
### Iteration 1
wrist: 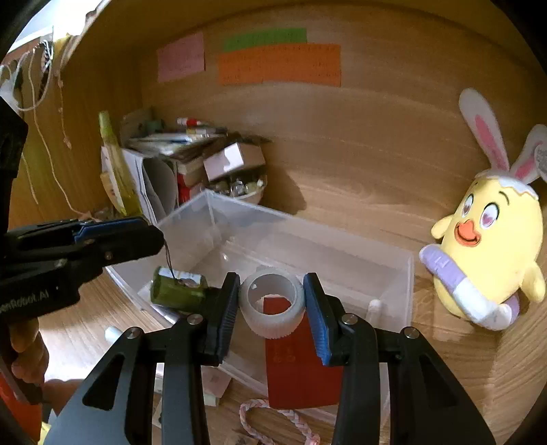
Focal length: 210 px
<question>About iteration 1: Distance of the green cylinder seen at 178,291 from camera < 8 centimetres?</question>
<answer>No.</answer>
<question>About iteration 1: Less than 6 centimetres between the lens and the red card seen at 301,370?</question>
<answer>No.</answer>

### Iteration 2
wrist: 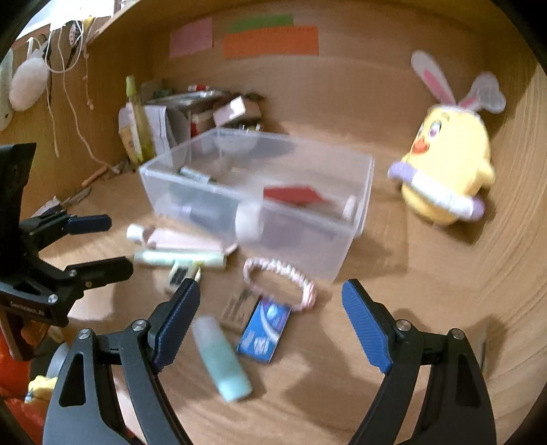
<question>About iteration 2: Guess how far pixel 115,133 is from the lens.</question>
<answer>~40.4 centimetres.</answer>
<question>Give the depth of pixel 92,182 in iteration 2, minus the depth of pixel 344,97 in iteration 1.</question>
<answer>15.1 centimetres.</answer>
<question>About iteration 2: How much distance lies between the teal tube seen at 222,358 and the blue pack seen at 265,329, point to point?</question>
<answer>~4.1 centimetres.</answer>
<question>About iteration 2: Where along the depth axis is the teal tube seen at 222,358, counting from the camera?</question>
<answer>~12.9 centimetres.</answer>
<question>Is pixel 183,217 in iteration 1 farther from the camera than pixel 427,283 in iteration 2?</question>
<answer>Yes.</answer>
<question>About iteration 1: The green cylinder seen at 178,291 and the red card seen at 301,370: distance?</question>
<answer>~13.2 centimetres.</answer>
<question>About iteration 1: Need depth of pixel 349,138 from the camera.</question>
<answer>~26.5 centimetres.</answer>
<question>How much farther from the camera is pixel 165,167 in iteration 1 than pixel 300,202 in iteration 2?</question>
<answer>4.1 centimetres.</answer>
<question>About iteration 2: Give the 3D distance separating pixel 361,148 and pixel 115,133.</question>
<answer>~59.2 centimetres.</answer>
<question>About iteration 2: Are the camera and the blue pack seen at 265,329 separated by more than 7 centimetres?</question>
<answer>Yes.</answer>
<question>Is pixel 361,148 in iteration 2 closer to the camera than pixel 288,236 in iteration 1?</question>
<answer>No.</answer>
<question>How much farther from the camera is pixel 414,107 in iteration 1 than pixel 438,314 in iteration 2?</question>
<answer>4.3 centimetres.</answer>
